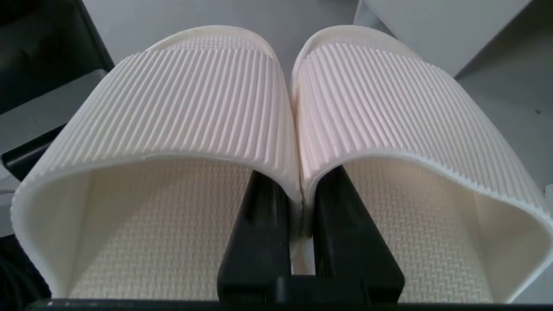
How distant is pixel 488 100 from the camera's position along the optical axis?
570 millimetres

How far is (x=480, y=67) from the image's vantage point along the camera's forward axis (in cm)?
59.4

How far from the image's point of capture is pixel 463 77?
0.60 meters

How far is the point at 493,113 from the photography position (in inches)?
22.05

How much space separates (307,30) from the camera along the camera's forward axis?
2.720 ft

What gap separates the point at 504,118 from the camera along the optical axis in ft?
1.82
